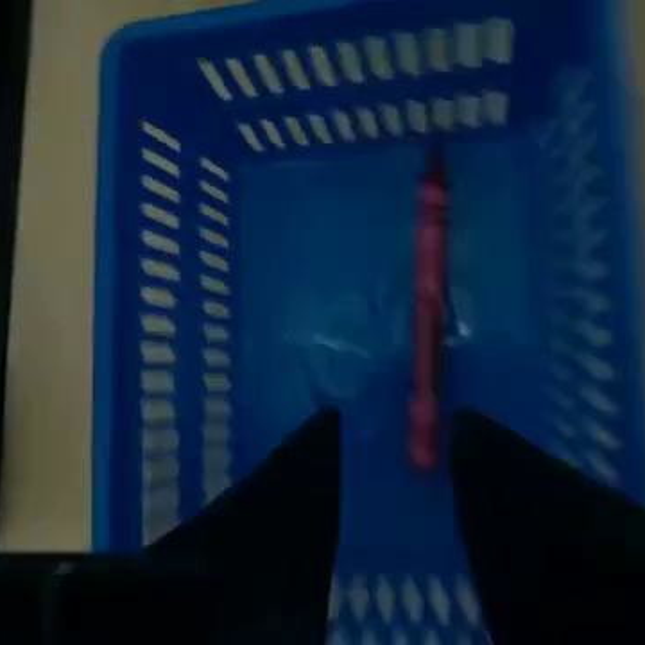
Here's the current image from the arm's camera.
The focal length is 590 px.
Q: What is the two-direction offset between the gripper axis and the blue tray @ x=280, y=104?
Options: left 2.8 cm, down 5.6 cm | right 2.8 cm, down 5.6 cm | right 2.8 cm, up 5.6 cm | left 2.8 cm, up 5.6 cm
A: left 2.8 cm, up 5.6 cm
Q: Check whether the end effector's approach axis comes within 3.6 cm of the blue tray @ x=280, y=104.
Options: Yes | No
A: No
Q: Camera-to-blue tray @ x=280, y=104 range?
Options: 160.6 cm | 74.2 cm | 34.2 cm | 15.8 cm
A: 15.8 cm
